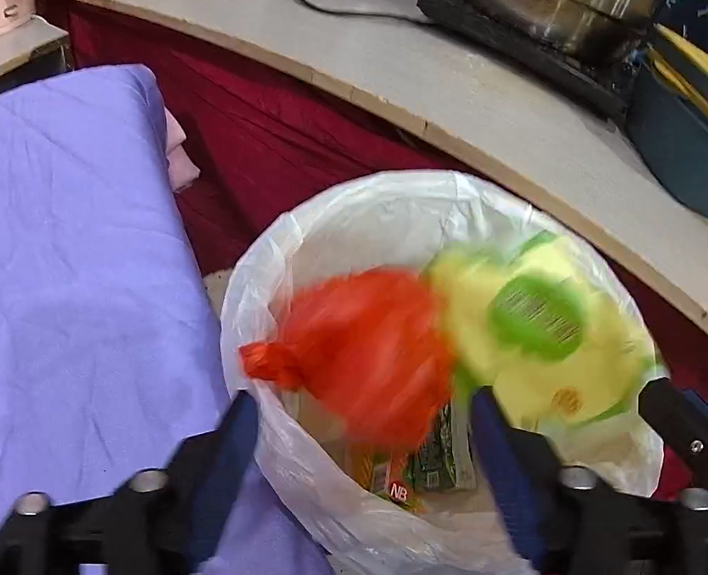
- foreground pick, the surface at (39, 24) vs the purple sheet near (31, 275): the purple sheet near (31, 275)
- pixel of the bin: (283, 275)
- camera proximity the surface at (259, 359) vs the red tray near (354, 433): red tray not found
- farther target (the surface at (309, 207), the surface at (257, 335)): the surface at (309, 207)
